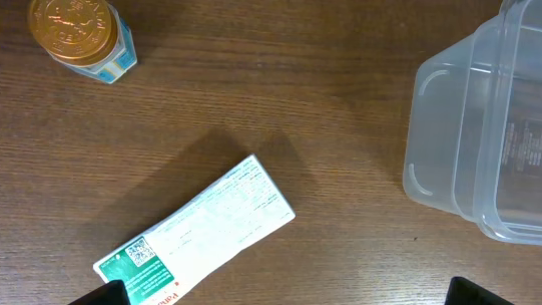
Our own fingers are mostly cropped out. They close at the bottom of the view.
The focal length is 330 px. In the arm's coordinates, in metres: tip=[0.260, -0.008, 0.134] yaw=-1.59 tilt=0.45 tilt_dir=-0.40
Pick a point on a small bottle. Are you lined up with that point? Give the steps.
Small bottle: at (79, 29)
Going straight down, the gripper lands at: (257, 226)
Error right in the picture ~ -0.093 m
Error up in the picture ~ 0.107 m
Picture right, in the arm's axes = (cos(yaw), sin(yaw)) = (cos(-1.59), sin(-1.59)) = (-0.019, -1.000)
Picture up, in the arm's axes = (-sin(yaw), cos(yaw)) = (1.000, -0.019)
Move = error right * picture right + error up * picture up = -0.093 * (-0.019, -1.000) + 0.107 * (1.000, -0.019) = (0.109, 0.091) m
New position = tip + move = (0.260, -0.008) + (0.109, 0.091) = (0.369, 0.083) m
Length of the move = sqrt(0.109**2 + 0.091**2) = 0.142 m
Lined up (within 0.02 m)? 0.142 >= 0.02, so no
